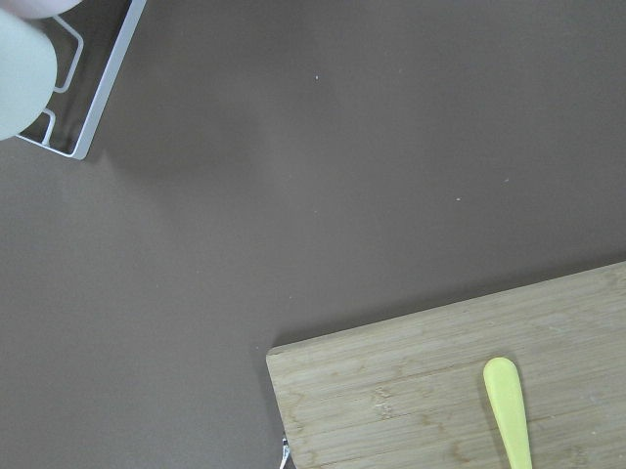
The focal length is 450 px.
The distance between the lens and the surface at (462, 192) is 12.7 in.
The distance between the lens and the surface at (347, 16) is 12.9 in.
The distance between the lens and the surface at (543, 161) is 12.5 in.
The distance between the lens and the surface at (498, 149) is 12.6 in.
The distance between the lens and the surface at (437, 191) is 12.7 in.
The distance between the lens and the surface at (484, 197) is 12.6 in.
